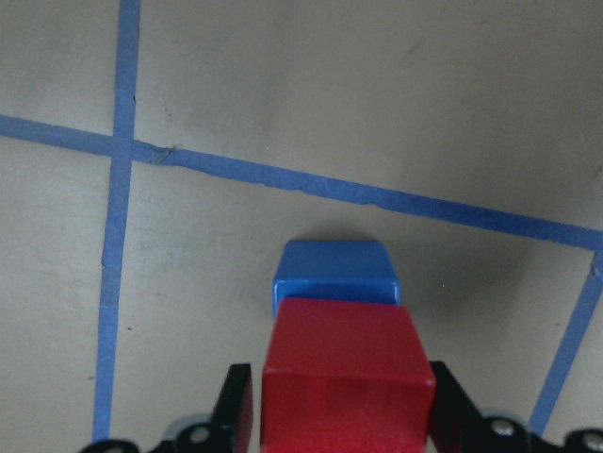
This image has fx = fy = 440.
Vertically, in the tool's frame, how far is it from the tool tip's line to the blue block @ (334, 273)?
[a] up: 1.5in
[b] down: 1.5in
a
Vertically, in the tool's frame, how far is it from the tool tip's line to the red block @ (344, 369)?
up: 0.7in
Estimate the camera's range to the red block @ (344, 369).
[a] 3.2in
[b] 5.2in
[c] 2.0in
b
